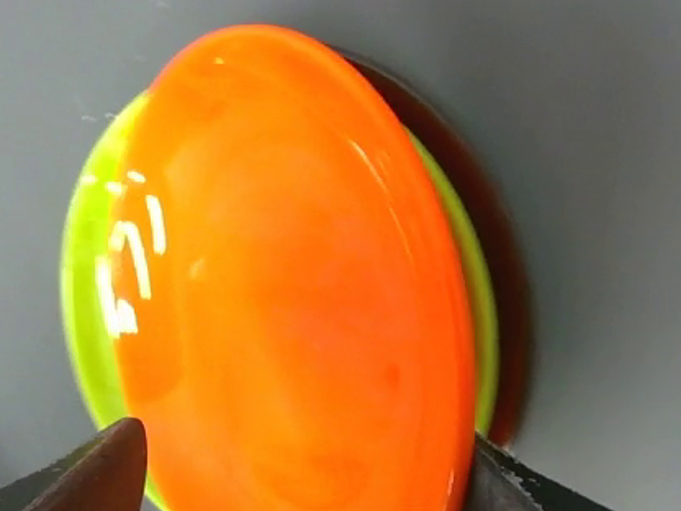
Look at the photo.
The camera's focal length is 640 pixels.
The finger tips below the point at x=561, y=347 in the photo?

yes

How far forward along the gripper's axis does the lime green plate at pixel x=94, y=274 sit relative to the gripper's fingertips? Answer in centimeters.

7.9 cm

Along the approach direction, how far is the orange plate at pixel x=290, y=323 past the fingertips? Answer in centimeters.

4.0 cm

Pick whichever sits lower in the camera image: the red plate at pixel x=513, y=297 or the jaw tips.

the jaw tips

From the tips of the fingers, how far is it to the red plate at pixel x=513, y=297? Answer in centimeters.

7.1 cm

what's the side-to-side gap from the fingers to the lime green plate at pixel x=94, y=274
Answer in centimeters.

left 6.8 cm

